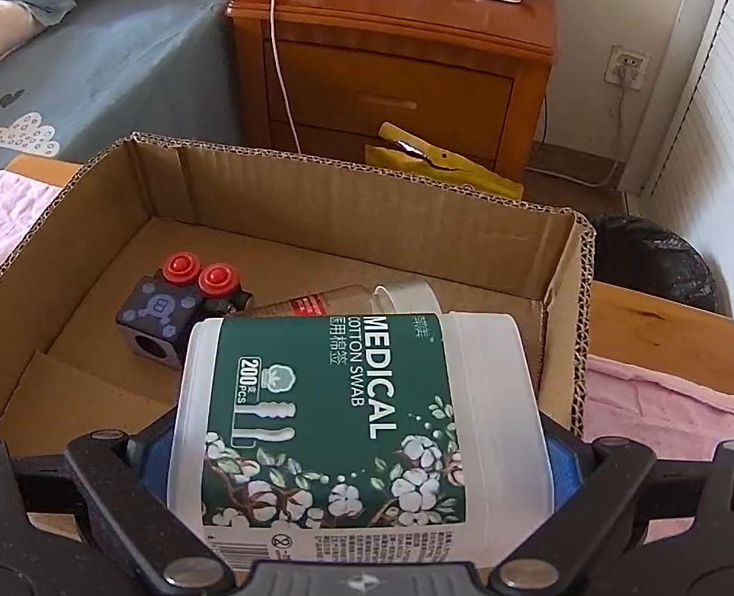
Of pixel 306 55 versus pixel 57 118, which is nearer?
pixel 57 118

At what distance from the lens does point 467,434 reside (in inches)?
4.29

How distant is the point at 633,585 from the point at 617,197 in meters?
1.322

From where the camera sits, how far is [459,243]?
28.1 cm

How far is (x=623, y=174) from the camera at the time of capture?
1204mm

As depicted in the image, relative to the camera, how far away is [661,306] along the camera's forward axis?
12.31 inches

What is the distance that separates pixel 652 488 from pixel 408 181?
20.5 centimetres

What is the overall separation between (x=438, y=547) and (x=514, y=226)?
195mm

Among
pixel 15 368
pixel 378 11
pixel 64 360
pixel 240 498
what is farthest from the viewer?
pixel 378 11

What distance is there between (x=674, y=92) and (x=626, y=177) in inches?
9.88

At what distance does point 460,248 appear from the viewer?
0.284m

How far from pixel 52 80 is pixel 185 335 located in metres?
0.592

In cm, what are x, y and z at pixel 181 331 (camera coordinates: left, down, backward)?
(8.2, 1.5, -24.2)

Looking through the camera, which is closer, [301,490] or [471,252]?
[301,490]

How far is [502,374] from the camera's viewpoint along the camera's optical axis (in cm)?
11.8

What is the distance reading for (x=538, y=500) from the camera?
10.2 centimetres

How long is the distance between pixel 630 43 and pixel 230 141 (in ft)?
2.667

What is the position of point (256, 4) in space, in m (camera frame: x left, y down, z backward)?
(0.160, -0.423, -0.731)

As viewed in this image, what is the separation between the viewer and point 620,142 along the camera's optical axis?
3.817ft

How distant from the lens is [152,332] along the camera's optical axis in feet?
0.789

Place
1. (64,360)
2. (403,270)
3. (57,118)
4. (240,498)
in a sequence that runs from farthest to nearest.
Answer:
(57,118), (403,270), (64,360), (240,498)

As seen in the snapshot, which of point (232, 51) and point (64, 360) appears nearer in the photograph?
point (64, 360)

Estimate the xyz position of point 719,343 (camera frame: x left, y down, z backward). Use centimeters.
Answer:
(-21.4, 2.9, -29.7)
